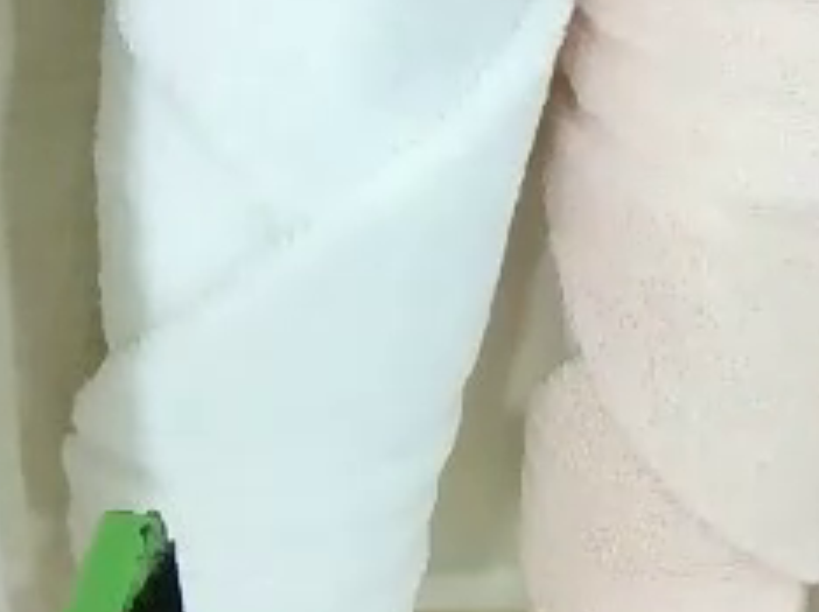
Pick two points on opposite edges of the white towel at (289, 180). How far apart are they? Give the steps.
True span ≈ 6.7 cm
Edge pixels: (99, 161), (514, 203)
Span in pixels = √((514 - 99)² + (203 - 161)²) = 417 px
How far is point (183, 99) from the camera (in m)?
0.178
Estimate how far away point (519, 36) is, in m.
0.192
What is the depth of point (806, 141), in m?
0.207
